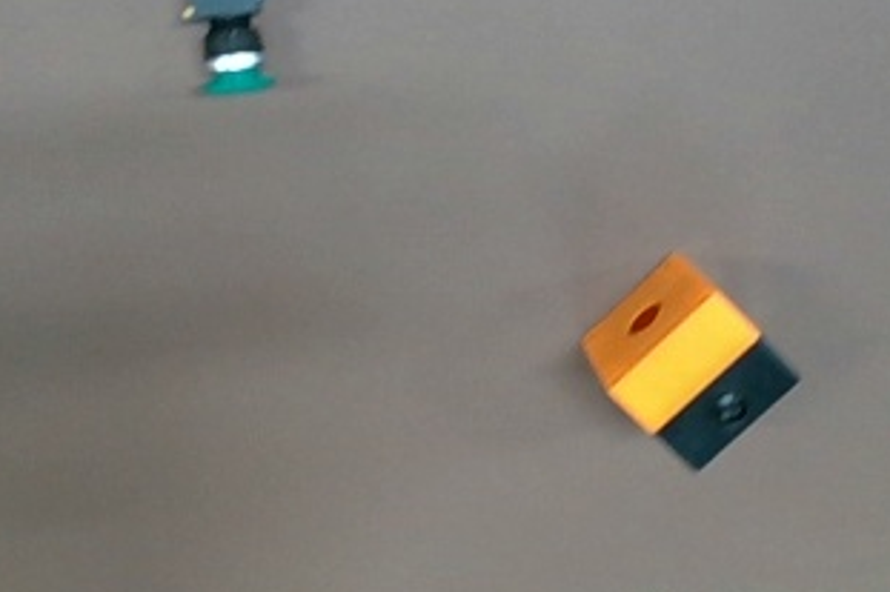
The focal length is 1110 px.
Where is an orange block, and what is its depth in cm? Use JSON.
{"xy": [676, 333], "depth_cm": 53.5}
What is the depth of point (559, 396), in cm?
61.6
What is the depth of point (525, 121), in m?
0.58
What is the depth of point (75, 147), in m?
0.58
